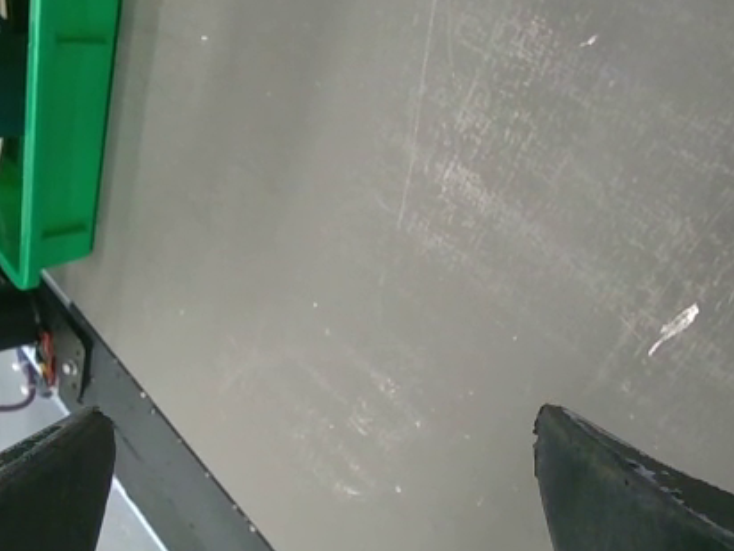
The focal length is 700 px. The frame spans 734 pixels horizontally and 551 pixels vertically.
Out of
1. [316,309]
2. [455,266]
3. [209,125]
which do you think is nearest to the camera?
[455,266]

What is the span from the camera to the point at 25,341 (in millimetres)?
642

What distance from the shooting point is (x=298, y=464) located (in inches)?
17.00

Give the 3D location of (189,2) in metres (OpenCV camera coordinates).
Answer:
(-0.104, -0.159, 0.417)

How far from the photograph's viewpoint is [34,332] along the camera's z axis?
0.642 metres

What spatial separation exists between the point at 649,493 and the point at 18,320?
2.106ft

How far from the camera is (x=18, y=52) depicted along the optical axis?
0.494m

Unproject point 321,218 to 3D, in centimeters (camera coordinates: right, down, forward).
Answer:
(-2.5, -3.0, 37.5)

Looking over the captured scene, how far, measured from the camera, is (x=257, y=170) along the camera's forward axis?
15.87 inches

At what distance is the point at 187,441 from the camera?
52.1 centimetres

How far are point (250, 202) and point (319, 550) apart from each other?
222 mm

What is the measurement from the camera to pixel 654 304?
26.3 centimetres

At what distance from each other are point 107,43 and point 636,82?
35.4 cm

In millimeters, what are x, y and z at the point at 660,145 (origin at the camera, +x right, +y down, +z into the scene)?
(103, -45, 253)

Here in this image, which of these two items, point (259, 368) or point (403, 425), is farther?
point (259, 368)

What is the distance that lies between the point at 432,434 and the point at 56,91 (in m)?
0.326

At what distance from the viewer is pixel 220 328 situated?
462 millimetres

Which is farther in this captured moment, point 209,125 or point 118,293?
point 118,293

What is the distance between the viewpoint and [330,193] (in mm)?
368

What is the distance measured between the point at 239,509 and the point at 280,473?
0.229 ft

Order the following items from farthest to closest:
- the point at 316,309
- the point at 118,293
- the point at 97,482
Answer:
the point at 118,293 → the point at 316,309 → the point at 97,482

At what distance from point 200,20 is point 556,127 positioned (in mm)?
237

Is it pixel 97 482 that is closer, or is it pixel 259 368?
pixel 97 482
